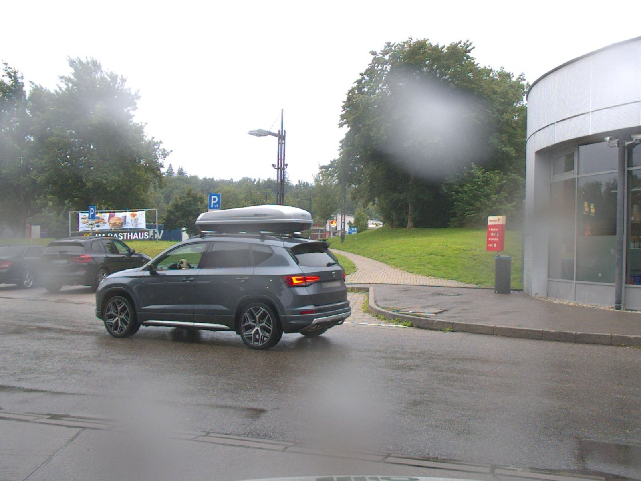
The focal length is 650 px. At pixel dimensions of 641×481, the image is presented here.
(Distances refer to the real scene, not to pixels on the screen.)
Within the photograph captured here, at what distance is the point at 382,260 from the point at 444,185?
13.8 metres

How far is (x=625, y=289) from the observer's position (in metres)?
13.7

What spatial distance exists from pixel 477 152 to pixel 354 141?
8451mm

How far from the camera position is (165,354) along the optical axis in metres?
8.76

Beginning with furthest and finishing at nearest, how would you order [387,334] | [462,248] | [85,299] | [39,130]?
1. [39,130]
2. [462,248]
3. [85,299]
4. [387,334]

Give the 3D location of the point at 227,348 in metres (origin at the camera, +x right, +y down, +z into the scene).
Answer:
(-1.34, 1.49, 9.41)

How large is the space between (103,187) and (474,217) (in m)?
29.0

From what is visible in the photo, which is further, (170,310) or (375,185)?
(375,185)

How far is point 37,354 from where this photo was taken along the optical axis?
28.6ft

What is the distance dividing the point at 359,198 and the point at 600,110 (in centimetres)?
4191

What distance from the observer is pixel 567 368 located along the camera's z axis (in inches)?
309

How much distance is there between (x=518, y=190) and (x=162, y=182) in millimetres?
30012

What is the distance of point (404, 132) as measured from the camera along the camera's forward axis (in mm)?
47966

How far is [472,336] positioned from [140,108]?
48089mm

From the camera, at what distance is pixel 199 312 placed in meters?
9.55

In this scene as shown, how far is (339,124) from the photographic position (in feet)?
153

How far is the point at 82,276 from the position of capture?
19532 millimetres

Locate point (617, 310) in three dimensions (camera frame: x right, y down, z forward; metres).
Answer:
(6.07, 1.37, 13.09)

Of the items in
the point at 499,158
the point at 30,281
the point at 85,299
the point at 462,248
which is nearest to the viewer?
the point at 85,299

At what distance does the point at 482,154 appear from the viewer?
144ft

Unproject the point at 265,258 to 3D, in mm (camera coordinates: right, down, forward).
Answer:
(-793, 249, 9269)

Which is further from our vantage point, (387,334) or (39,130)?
(39,130)

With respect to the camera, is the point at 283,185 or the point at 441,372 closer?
the point at 441,372
